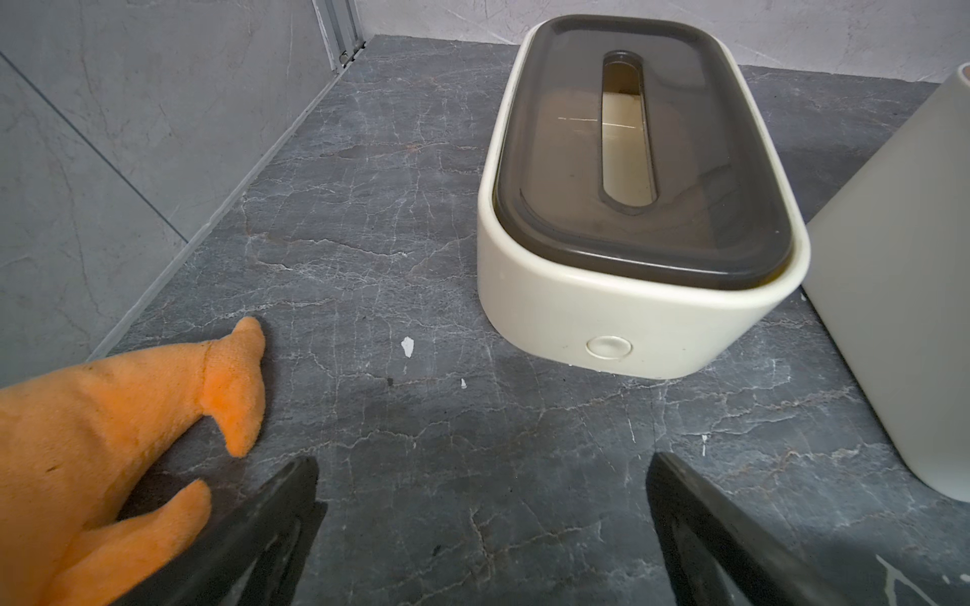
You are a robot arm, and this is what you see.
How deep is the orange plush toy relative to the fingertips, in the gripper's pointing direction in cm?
2.4 centimeters
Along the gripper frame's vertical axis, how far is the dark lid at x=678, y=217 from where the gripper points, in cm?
5.4 centimeters up
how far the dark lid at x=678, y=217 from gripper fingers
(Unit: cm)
10.7 centimeters
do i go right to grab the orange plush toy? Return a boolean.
false
